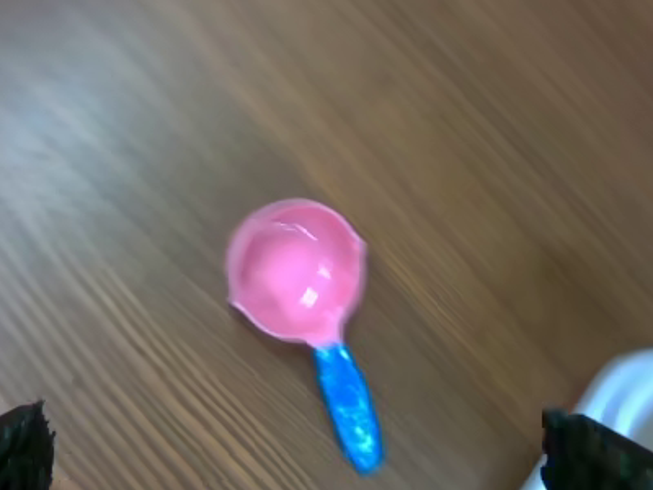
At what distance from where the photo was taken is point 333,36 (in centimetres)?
35.3

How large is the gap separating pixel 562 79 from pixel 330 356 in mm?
290

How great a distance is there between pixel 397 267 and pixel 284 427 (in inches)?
4.73

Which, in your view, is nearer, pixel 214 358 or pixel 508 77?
pixel 214 358

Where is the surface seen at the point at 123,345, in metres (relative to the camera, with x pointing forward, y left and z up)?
(0.278, 0.109, -0.054)

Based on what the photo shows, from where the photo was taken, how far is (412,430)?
12.79 inches

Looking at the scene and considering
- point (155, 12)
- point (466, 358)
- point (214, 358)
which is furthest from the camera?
point (466, 358)

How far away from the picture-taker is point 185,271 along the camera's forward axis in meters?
0.296

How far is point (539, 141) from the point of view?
1.302ft

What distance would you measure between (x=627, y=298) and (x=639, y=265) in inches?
1.15

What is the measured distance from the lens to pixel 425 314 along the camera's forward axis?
34.1cm

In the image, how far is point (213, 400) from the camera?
0.948ft

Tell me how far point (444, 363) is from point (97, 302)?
0.212 metres

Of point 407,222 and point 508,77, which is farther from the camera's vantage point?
point 508,77

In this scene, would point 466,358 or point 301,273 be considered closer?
point 301,273

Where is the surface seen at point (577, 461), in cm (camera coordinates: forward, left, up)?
(9.0, -4.3, -3.7)

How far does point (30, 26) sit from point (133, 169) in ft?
0.319

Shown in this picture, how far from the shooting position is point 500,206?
0.375 m

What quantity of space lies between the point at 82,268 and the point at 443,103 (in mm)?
258

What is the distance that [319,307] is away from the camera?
0.299m

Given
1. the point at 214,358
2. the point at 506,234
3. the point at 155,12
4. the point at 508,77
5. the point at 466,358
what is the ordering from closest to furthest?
the point at 214,358
the point at 155,12
the point at 466,358
the point at 506,234
the point at 508,77

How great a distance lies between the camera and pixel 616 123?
1.399 feet

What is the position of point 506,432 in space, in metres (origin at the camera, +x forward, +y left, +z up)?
(0.347, -0.117, -0.122)
